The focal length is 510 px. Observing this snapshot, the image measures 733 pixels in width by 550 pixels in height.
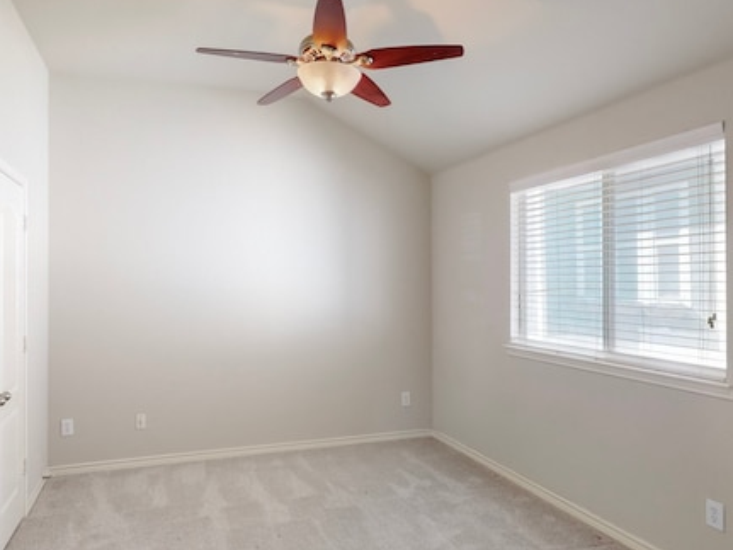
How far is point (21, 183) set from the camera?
277 cm

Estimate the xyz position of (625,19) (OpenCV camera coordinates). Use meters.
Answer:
(1.13, -1.14, 2.43)

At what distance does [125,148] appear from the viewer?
3694mm

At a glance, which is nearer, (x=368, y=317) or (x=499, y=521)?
(x=499, y=521)

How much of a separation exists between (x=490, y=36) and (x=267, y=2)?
1203 millimetres

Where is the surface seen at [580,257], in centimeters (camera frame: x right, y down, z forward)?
(132, -11, 343)

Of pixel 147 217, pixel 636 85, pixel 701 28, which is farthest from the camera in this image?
pixel 147 217

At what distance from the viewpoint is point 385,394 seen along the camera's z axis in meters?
4.63

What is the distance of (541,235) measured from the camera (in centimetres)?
373

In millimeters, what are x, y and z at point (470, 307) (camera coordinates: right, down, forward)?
(816, 259, 4322)

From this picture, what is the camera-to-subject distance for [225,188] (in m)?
4.02

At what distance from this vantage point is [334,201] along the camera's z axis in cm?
443

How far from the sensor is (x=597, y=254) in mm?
3307

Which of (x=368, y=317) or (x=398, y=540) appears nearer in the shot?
(x=398, y=540)

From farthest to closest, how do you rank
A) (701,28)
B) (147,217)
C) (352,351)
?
1. (352,351)
2. (147,217)
3. (701,28)

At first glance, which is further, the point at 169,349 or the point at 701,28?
the point at 169,349

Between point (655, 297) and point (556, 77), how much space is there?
4.24 ft

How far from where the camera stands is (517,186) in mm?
3792

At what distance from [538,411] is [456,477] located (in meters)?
0.77

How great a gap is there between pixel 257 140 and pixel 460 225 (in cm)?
183

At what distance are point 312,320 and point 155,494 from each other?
5.82 ft

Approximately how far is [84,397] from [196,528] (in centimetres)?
143

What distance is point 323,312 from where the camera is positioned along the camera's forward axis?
4385 mm
